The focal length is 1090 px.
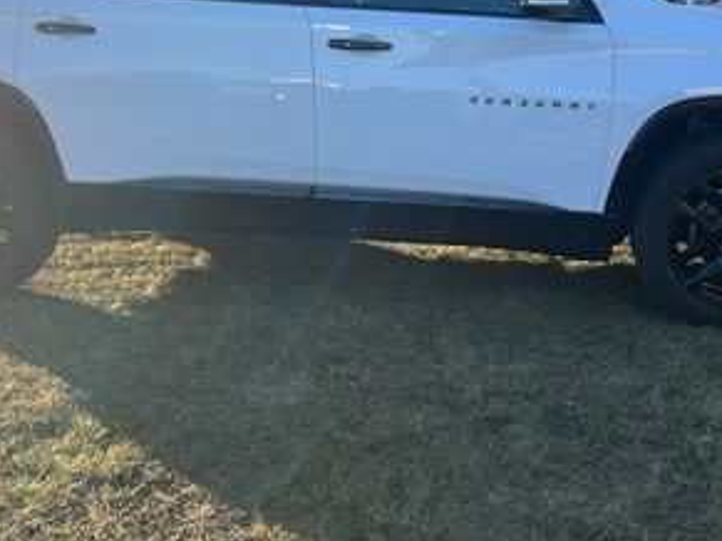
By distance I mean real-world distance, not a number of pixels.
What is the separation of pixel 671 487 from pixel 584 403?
0.59m

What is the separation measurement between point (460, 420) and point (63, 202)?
6.63 ft

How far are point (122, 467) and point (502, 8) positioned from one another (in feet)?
7.46

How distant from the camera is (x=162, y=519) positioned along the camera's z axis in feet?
10.5

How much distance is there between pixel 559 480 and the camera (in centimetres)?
341

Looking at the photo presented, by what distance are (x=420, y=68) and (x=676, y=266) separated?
1324 mm

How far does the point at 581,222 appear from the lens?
14.5 ft

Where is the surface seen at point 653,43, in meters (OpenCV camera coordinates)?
(1.14, -0.89, 4.22)

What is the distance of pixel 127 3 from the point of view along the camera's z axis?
441 centimetres

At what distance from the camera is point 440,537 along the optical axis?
3117mm

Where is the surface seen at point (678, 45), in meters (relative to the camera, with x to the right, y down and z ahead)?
(1.24, -0.88, 4.21)

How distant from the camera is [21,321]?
468 centimetres

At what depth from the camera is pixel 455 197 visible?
4.44 m

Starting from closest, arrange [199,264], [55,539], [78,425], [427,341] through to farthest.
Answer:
[55,539]
[78,425]
[427,341]
[199,264]

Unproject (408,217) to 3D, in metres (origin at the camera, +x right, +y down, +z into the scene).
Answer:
(0.19, -0.22, 4.50)

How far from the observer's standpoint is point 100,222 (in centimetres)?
473

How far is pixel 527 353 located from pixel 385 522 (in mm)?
1349

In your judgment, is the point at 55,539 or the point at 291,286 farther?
the point at 291,286

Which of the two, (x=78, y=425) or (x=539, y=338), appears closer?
(x=78, y=425)

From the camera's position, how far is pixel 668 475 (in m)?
3.44

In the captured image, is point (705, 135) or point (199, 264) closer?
point (705, 135)

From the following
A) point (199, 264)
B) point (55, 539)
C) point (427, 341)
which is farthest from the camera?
point (199, 264)

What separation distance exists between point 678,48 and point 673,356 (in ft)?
3.94
